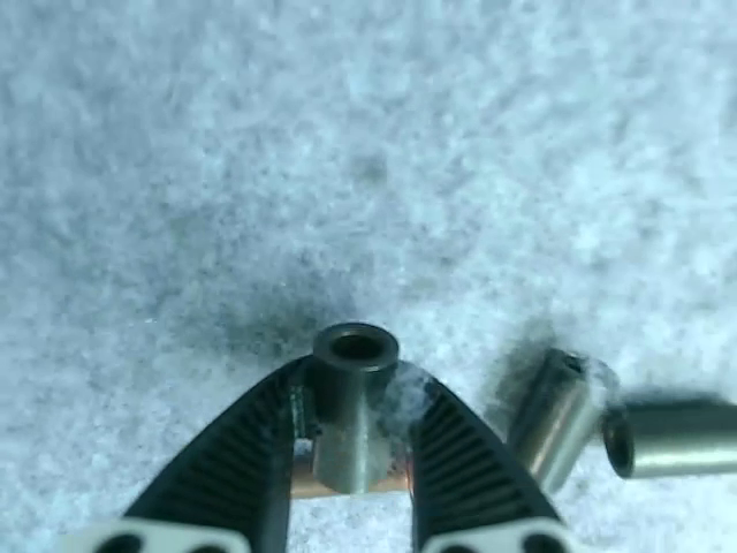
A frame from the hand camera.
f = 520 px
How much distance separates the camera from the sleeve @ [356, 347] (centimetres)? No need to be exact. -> ~11 centimetres
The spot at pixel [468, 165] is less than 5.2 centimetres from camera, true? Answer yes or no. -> no
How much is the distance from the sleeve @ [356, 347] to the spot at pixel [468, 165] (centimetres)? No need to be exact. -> ~5 centimetres
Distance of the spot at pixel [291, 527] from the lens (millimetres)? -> ~156 millimetres
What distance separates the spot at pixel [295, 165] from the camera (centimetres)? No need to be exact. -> ~11 centimetres
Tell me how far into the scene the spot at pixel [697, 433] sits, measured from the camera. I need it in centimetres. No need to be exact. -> ~13 centimetres
